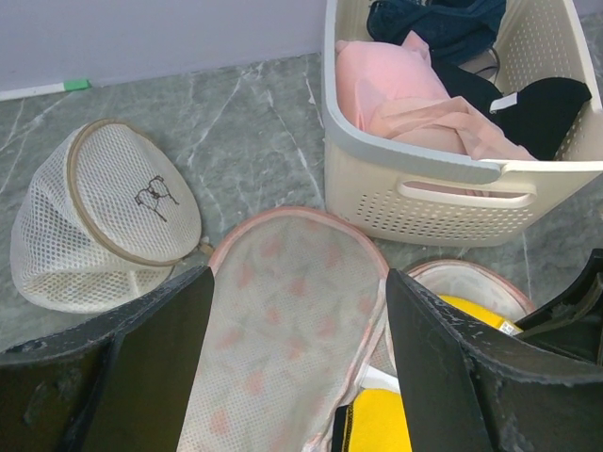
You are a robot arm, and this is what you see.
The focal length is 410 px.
Q: If the beige round bag at (106, 223) must leave the photo by the nearest side, which way does it travel, right or left?
A: left
Q: Does a leftward nudge carry the beige round bag at (106, 223) away from the centre or toward the centre of the image?
A: away from the centre
